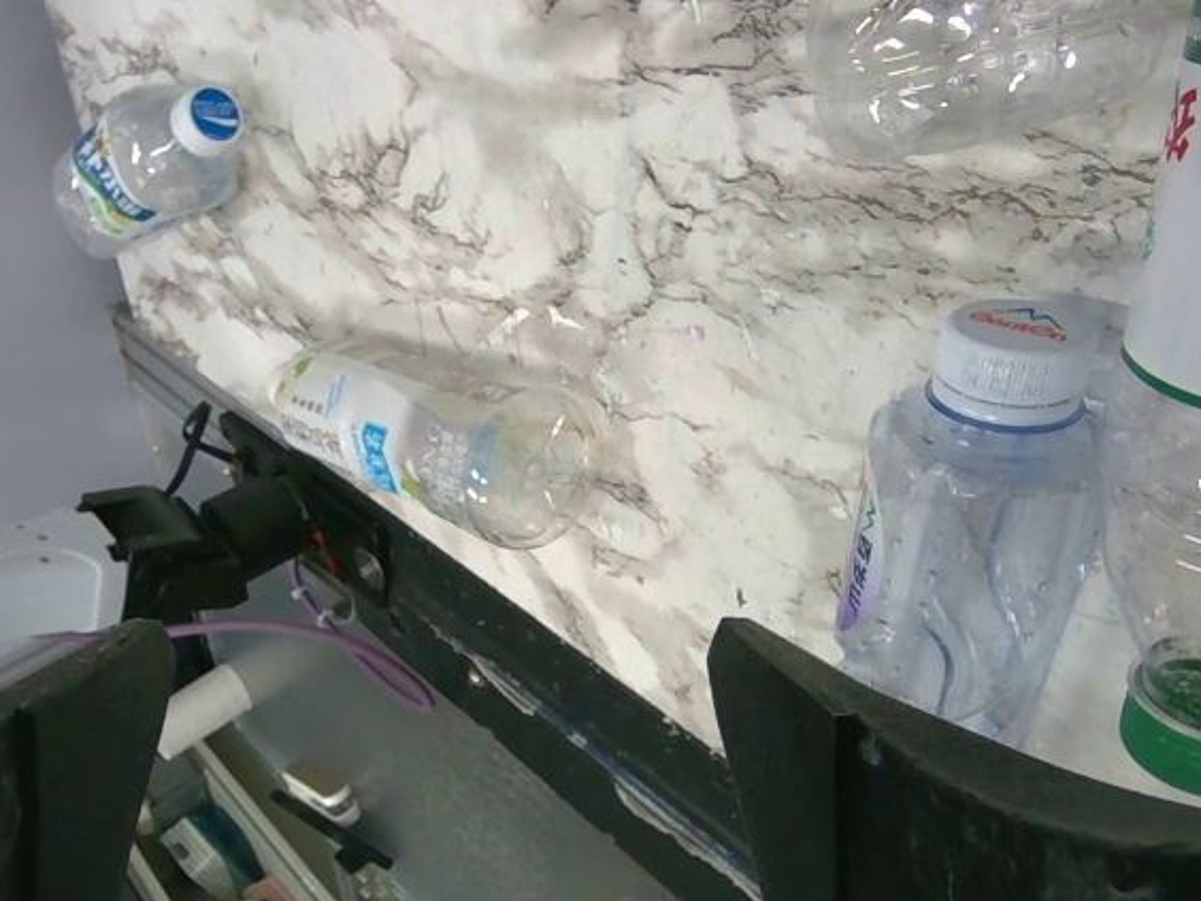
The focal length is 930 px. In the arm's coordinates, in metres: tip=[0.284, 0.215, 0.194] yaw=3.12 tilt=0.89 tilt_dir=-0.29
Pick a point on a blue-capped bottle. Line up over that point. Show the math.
Blue-capped bottle: at (147, 171)
Where the gripper would land: (976, 309)
Error right in the image ≈ -0.390 m
Error up in the image ≈ -0.047 m (measured parallel to the ground, though from here the point appears above the landing spot)
Image right, in the arm's axes = (cos(yaw), sin(yaw)) = (cos(3.12), sin(3.12)) = (-1.000, 0.022)
Image up, in the arm's axes = (-sin(yaw), cos(yaw)) = (-0.022, -1.000)
Move = error right * image right + error up * image up = -0.390 * (-1.000, 0.022) + (-0.047) * (-0.022, -1.000) = (0.391, 0.038) m
Target = tip + move = (0.284, 0.215) + (0.391, 0.038) = (0.675, 0.253) m
Length of the move = sqrt(0.391^2 + 0.038^2) = 0.393 m
Lined up to begin with (within 0.02 m)? 0.393 >= 0.02, so no
